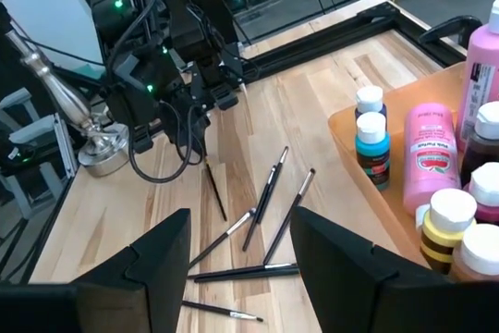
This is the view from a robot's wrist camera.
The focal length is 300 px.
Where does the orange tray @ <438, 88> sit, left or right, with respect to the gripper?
right
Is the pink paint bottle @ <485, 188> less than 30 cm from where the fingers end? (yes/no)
Yes
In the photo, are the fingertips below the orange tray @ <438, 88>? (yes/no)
Yes
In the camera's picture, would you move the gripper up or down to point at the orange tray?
up
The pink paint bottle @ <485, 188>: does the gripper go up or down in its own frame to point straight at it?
Down
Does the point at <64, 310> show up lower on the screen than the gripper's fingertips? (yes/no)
Yes
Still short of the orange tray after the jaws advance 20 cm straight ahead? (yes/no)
Yes
